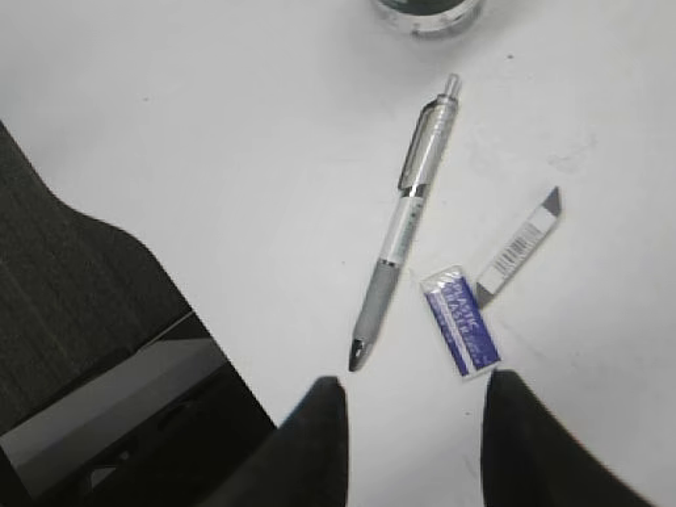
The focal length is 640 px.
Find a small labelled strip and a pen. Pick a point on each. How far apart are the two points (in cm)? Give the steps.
Small labelled strip: pixel (519, 241), depth ≈ 29.5 cm
Pen: pixel (404, 222), depth ≈ 29.7 cm
Gap in the image plane ≈ 5.3 cm
Depth gap = 29.7 − 29.5 = 0.2 cm
Total distance = √(gap in the image plane² + depth gap²) = √(5.3² + 0.2²) = 5.3 cm
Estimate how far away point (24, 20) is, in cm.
31.6
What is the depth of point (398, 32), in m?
0.301
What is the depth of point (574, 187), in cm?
29.5
